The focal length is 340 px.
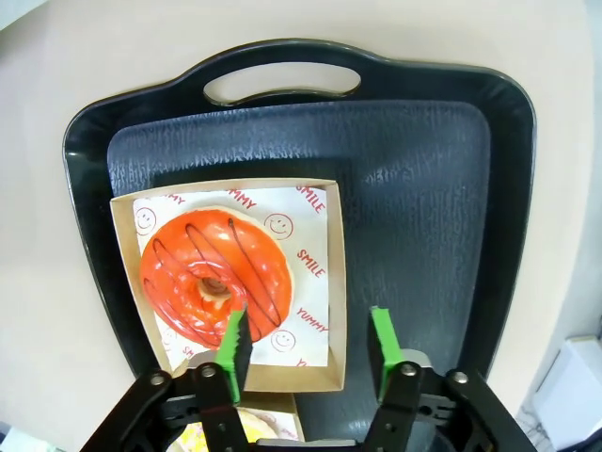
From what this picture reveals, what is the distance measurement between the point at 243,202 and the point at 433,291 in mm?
141

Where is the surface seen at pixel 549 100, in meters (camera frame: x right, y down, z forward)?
(0.158, -0.086, 0.169)

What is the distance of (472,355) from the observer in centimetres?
23.2

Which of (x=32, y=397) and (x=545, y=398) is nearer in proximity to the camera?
(x=32, y=397)

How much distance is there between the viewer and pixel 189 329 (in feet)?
0.608

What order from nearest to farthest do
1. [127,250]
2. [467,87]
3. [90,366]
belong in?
1. [467,87]
2. [127,250]
3. [90,366]

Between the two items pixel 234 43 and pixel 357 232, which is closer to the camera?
pixel 234 43

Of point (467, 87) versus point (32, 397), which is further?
point (32, 397)

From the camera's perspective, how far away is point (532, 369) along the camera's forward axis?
0.846ft

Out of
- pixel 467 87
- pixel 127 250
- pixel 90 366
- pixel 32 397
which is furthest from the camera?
pixel 32 397

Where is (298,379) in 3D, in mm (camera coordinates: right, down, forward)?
(-5, 101, 222)

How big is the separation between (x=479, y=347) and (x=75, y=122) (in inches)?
12.47

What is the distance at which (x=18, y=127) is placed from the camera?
19.2cm

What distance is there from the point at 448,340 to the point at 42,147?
344 millimetres

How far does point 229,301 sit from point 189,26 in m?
0.161

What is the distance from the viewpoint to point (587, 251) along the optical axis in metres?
1.052

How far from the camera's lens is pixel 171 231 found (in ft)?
0.562

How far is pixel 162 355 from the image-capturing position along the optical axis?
0.714 ft

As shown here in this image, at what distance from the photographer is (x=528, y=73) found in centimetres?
16.4

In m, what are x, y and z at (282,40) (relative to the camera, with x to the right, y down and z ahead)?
(-0.010, -0.088, 0.139)

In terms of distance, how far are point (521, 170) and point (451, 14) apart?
100 mm

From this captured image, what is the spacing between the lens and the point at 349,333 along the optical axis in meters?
0.239

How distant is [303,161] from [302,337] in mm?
109
